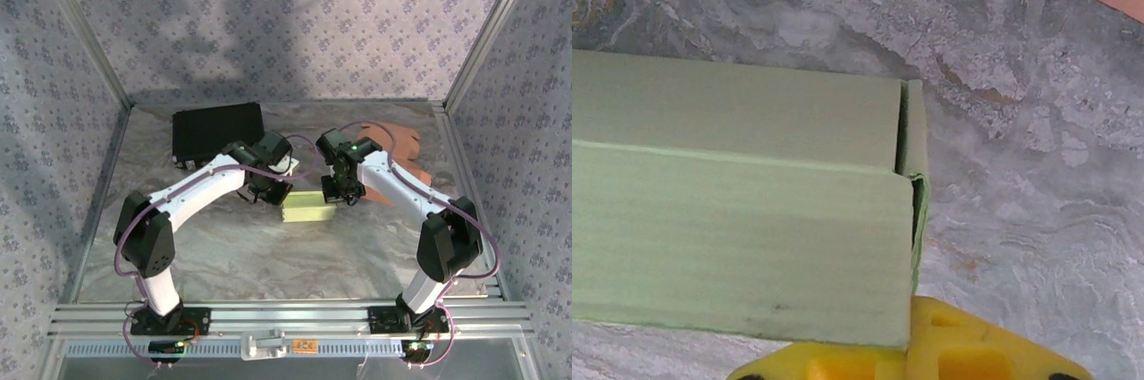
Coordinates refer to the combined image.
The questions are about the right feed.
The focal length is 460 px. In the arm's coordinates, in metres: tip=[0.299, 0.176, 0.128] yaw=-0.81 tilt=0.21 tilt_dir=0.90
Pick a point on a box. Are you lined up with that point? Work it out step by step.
Box: at (711, 221)
Going straight down, the gripper lands at: (911, 170)
Gap right in the image ≈ -0.033 m
Gap up in the image ≈ 0.026 m, ignoring height (the point only appears below the landing spot because of the viewpoint)
Image right, in the arm's axes = (cos(yaw), sin(yaw)) = (cos(-0.81), sin(-0.81)) = (0.689, -0.724)
Image up, in the arm's axes = (-sin(yaw), cos(yaw)) = (0.724, 0.689)
Move = gap right × image right + gap up × image up = -0.033 × (0.689, -0.724) + 0.026 × (0.724, 0.689) = (-0.004, 0.042) m
Goal = tip + move = (0.299, 0.176) + (-0.004, 0.042) = (0.295, 0.218) m
Distance to move = √((-0.004)² + 0.042²) = 0.042 m
Lined up (within 0.02 m)? 0.042 ≥ 0.02, so no
